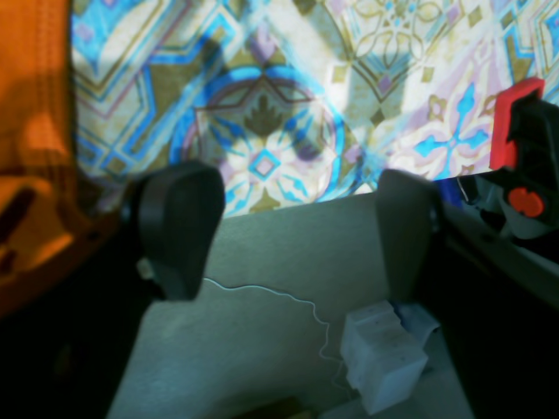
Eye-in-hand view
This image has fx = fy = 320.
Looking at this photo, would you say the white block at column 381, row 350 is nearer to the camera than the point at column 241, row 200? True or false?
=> False.
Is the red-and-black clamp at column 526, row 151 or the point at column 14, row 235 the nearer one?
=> The point at column 14, row 235.
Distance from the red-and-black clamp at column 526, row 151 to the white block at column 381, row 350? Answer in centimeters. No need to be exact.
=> 158 centimeters.
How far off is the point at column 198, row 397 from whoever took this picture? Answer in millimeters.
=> 1486 millimeters.
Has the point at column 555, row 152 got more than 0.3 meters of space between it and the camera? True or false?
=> False.
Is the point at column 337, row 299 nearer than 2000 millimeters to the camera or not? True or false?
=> True.
